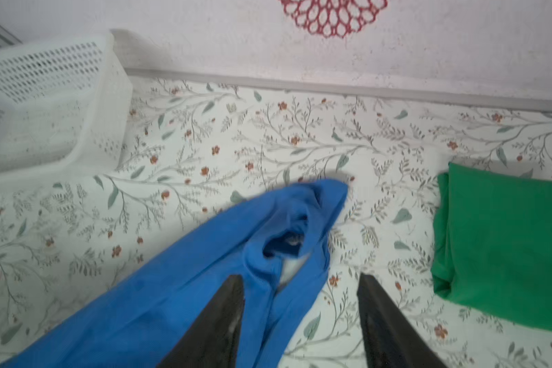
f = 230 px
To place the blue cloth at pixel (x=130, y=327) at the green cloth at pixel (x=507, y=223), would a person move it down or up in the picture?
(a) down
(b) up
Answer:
(b) up
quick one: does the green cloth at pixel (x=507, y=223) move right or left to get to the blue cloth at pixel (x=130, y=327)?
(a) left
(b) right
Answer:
(a) left
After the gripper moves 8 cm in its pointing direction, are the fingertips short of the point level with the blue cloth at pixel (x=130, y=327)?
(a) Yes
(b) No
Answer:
(a) Yes
